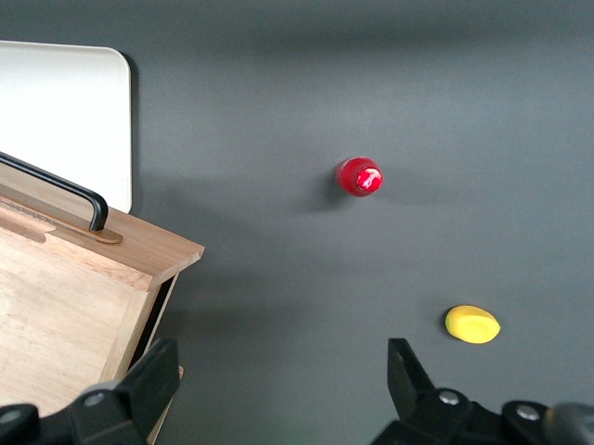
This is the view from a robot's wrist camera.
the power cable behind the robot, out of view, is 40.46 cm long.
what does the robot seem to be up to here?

it's not clear, but the open gripper is over a grey surface with a few objects on it, so it may be about to pick something up.

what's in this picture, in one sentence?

it's a view past black gripper fingers onto a grey surface with a wooden box, a white tray-like item, a small red object and a yellow one.

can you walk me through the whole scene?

a plain grey surface holds a small red object near the middle and a yellow one lower on the right. on the left there's a light wooden box with a black handle on top, next to a white tray-like thing with rounded corners. two black gripper fingers poke in from the bottom edge.

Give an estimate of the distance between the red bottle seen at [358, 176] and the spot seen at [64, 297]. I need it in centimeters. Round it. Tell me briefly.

Best guess: 35 centimeters.

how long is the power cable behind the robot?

it's 40.46 cm long.

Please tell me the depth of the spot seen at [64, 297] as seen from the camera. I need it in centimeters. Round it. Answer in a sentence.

The spot seen at [64, 297] sits about 39 centimeters away.

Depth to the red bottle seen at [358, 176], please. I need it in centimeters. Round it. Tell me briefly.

Somewhere near 40 centimeters.

